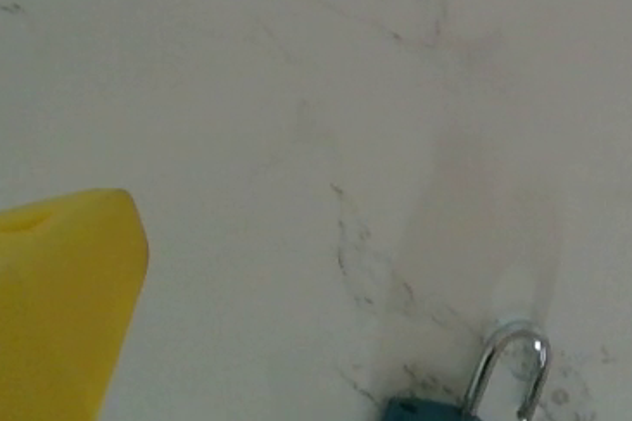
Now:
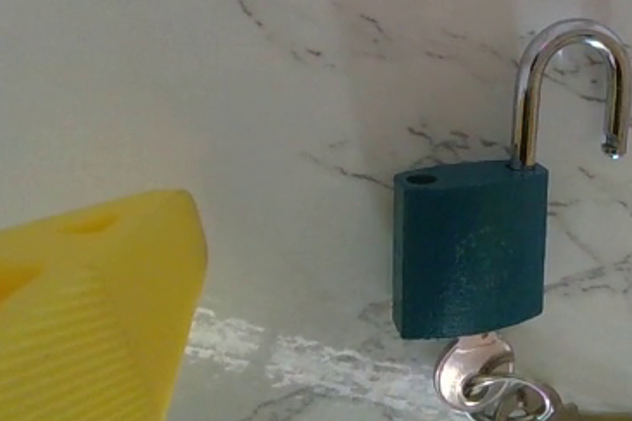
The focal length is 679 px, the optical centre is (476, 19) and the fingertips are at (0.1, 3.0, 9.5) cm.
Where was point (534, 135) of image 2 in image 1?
[481, 396]
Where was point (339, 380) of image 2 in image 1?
out of view
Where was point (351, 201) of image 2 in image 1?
[353, 411]
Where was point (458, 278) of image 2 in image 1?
out of view
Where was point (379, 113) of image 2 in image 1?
[390, 351]
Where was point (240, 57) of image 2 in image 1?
[325, 292]
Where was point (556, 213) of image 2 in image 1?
out of view
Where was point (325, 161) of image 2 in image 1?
[347, 376]
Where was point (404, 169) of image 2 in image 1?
[393, 395]
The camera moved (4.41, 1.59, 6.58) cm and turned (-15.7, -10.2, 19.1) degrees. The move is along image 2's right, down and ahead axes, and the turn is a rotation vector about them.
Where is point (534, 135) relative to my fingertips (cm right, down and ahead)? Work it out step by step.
Match in image 1: (481, 396)
Lens distortion: small
Without the rotation = (481, 396) rotated by (15.7, 10.2, -19.1) degrees = (681, 151)
Parallax in x = 681 − 534 = 147 px
Pixels from centre = 681 − 476 = 205 px
Depth = (focal length × move right − pixels from centre × move ahead) / parallax = (679 × 4.41 − 205 × 6.58) / 147 = (2994.39 − 1348.9) / 147 = 1645.49 / 147 = 11.2 cm
Right of the camera = (x − centre x) × depth / focal length = (534 − 476) × 11.2 / 679 = 1.0 cm
Down from the camera = (y − centre y) × depth / focal length = (135 − 19) × 11.2 / 679 = 1.9 cm
From the fingertips = (right, down, depth) − fingertips = (1.0, 1.9, 11.2) − (0.1, 3.0, 9.5) = (0.9, -1.1, 1.7) cm
Between the fingers? no
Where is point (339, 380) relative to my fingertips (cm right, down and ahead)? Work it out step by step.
Match in image 1: out of view, so can't triangulate
Depth ≈ 11.0 cm
Right of the camera = (x − centre x) × depth / focal length = (339 − 476) × 11.0 / 679 = -2.2 cm
Down from the camera = (y − centre y) × depth / focal length = (380 − 19) × 11.0 / 679 = 5.8 cm
From the fingertips = (right, down, depth) − fingertips = (-2.2, 5.8, 11.0) − (0.1, 3.0, 9.5) = (-2.3, 2.8, 1.5) cm
Between the fingers? no
